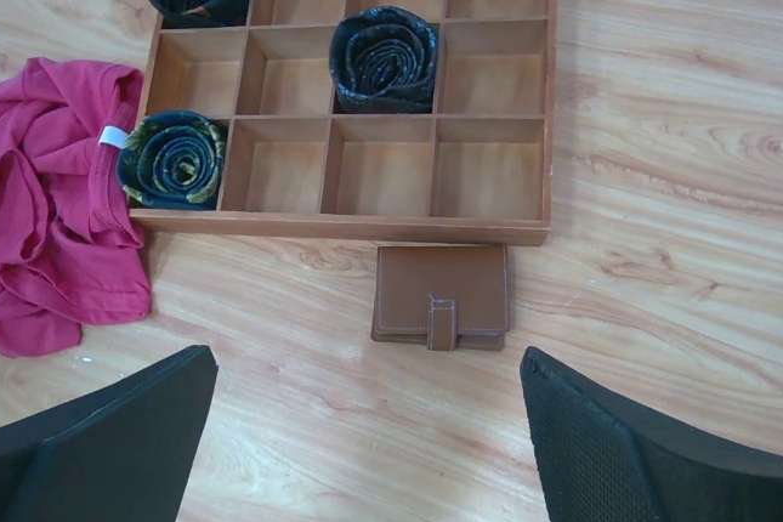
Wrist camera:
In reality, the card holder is 10.2 centimeters wide.
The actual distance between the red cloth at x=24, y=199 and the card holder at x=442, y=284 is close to 36.8 centimeters.
